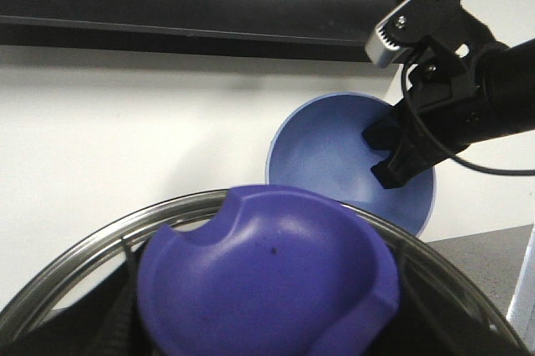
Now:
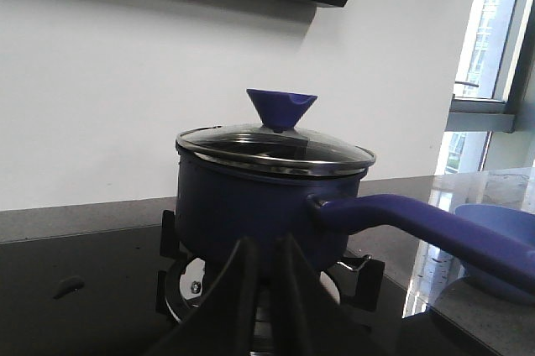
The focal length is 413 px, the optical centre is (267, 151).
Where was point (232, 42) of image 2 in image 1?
hidden
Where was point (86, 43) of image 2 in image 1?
[157, 134]
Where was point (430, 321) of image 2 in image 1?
out of view
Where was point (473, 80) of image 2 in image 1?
out of view
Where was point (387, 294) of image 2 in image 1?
out of view
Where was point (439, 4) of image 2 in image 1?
out of view
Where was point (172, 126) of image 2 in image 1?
hidden
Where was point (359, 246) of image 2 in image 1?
hidden
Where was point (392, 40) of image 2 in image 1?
hidden
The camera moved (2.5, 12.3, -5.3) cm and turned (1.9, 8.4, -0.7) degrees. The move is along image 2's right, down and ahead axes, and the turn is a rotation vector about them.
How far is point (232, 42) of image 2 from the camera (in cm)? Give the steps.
In image 1: hidden, so can't triangulate
Estimated depth ~ 59.6 cm
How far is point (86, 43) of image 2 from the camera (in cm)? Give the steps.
In image 1: (157, 134)
Lens distortion: small
Without the rotation = (157, 134) rotated by (-1.9, -8.4, 0.7) degrees = (89, 145)
Parallax in y = 145 - 43 = 102 px
Pixels from centre = 145 - 151 = -6 px
Depth = (focal length * move down - pixels from centre * move ahead) / parallax = (413 * 12.3 - (-6) * (-5.3)) / 102 = (5079.9 - 31.8) / 102 = 5048.1 / 102 = 49.5 cm
